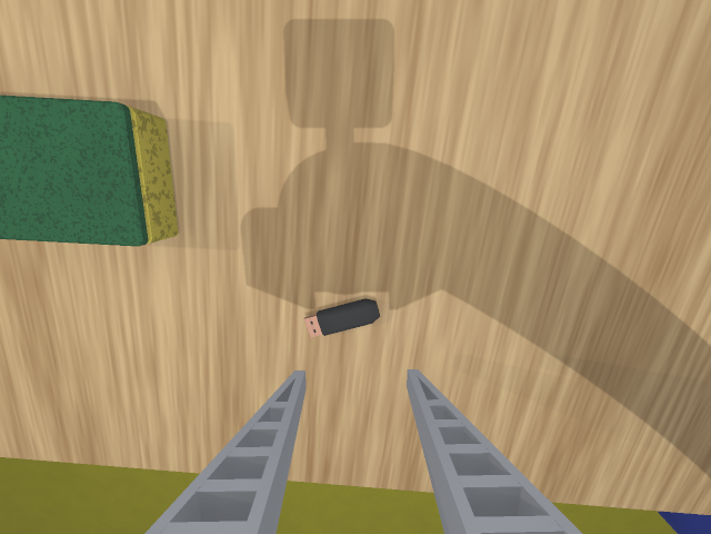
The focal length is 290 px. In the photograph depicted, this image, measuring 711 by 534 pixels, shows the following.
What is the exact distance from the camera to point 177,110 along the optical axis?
163 millimetres

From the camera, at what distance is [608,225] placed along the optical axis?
0.179m

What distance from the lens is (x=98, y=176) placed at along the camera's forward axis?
0.140 metres

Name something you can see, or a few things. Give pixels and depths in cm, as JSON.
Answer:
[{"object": "sponge", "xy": [83, 172], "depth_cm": 14.0}, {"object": "plug", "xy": [342, 317], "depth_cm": 18.6}]

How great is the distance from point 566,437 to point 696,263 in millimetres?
150

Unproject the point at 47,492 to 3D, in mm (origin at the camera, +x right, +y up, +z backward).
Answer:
(-1166, -851, -1092)

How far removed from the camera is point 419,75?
0.516ft

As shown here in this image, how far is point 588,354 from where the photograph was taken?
20.3cm

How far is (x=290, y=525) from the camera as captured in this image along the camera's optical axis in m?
1.133

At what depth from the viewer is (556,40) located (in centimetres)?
15.3

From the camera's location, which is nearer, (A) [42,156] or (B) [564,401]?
(A) [42,156]

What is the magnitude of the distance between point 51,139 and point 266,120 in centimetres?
9.9

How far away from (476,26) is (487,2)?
1.1 centimetres

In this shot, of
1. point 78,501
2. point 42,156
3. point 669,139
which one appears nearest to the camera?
point 42,156

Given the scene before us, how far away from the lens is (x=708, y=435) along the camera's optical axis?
0.221m

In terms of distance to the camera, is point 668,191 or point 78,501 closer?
point 668,191

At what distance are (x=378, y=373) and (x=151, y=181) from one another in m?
0.182

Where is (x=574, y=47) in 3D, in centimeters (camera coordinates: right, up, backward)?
(11.7, 11.7, -15.4)
